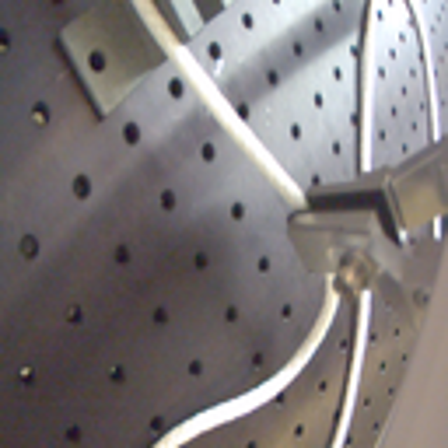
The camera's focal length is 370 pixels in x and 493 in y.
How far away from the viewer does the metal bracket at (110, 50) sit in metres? 0.123 m
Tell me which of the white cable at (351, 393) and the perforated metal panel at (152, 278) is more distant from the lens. The white cable
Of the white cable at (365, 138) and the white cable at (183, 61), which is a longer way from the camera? The white cable at (365, 138)
